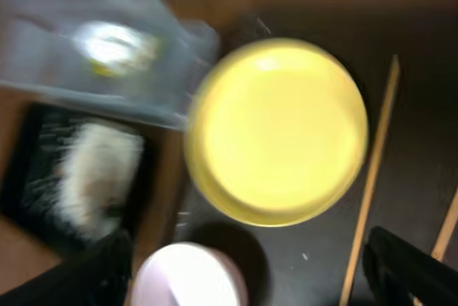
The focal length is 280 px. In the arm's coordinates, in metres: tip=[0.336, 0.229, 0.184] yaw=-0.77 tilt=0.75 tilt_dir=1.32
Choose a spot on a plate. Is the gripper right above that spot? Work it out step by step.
Plate: at (276, 132)
Spot straight below the gripper: (325, 226)
Offset right in the image ≈ -0.045 m
Offset up in the image ≈ 0.094 m
Image right, in the arm's axes = (cos(yaw), sin(yaw)) = (cos(-0.77), sin(-0.77)) = (0.718, -0.696)
Image up, in the arm's axes = (-sin(yaw), cos(yaw)) = (0.696, 0.718)
Move = offset right × image right + offset up × image up = -0.045 × (0.718, -0.696) + 0.094 × (0.696, 0.718) = (0.033, 0.099) m
New position = tip + move = (0.336, 0.229) + (0.033, 0.099) = (0.369, 0.328) m
Distance to move = √(0.033² + 0.099²) = 0.104 m
Lined up (within 0.02 m)? 0.104 ≥ 0.02, so no
